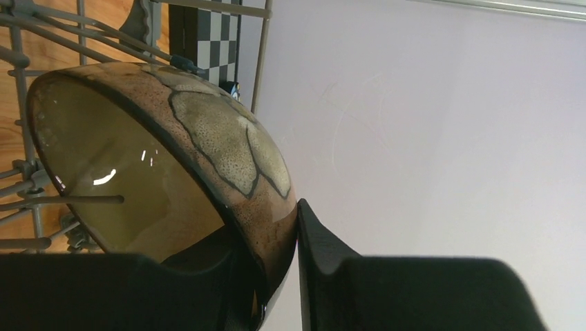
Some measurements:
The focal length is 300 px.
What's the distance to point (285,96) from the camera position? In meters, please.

0.564 meters

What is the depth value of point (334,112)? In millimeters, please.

556 millimeters

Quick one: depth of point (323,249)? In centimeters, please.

8.3 centimeters

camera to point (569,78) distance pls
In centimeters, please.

49.1 centimeters

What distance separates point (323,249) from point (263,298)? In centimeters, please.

3.6 centimeters

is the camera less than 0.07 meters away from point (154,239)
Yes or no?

no

